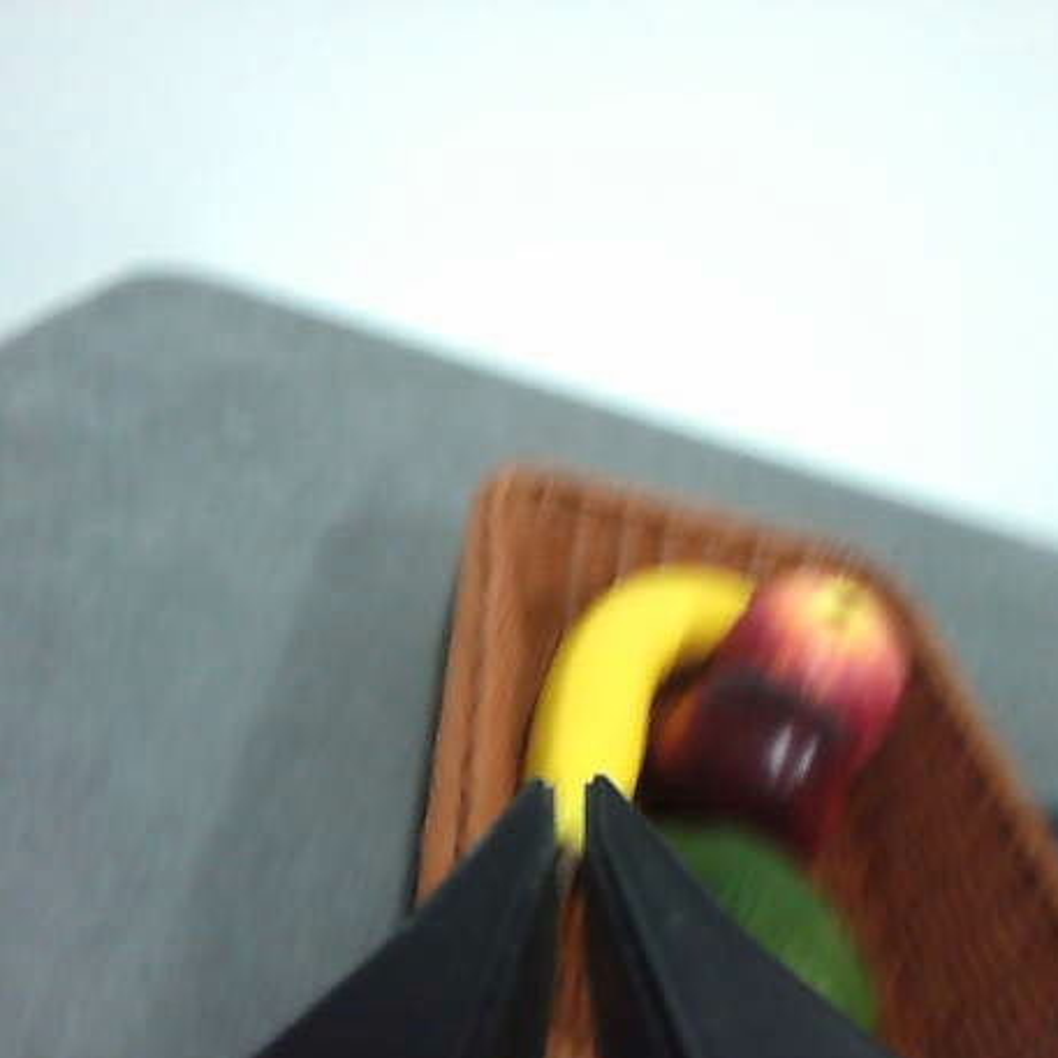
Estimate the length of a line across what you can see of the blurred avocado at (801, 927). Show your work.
Actual size ≈ 6.4 cm
Opposite edges: (698, 824), (876, 1002)
Apparent size = √((876 - 698)² + (1002 - 824)²) = 252 px
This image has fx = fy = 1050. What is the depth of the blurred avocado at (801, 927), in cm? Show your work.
Distance from the camera = focal length × actual size / apparent size = 1050 × 6.4 / 252 = 26.7 cm
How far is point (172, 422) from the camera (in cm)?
53.8
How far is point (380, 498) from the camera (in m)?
0.534
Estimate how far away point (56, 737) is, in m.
0.330
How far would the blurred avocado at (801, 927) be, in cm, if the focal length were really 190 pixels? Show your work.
Distance from the camera = focal length × actual size / apparent size = 190 × 6.4 / 252 = 4.8 cm
